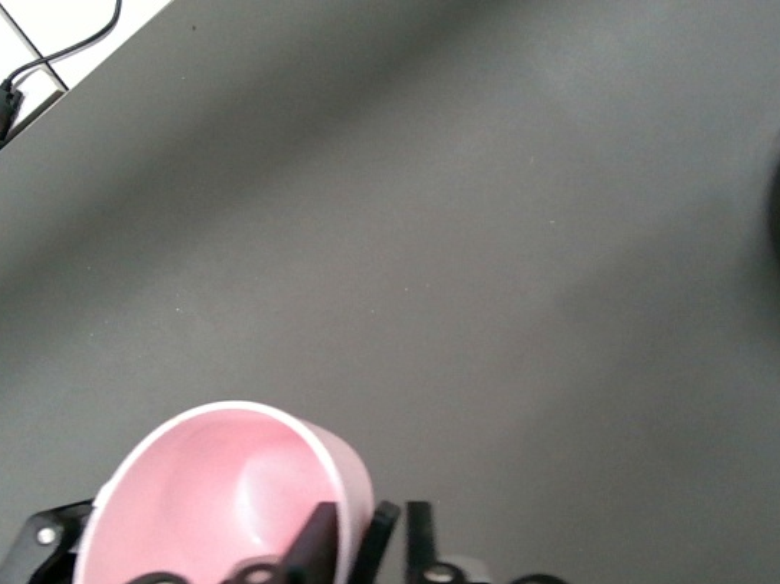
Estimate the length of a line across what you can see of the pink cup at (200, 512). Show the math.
Physical span ~ 7.8 cm
Edges: (97, 496), (361, 537)
Apparent span = sqrt((361 - 97)**2 + (537 - 496)**2) = 267 px
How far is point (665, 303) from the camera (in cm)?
57.8
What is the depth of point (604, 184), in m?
0.562
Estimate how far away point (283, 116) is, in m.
0.564
